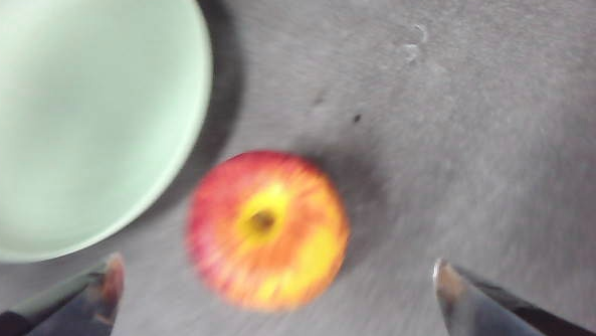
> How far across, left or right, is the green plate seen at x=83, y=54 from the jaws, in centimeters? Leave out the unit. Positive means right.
-12.8
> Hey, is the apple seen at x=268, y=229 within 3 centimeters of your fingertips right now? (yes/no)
No.
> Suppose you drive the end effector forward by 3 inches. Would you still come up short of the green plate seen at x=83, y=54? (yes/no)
Yes.
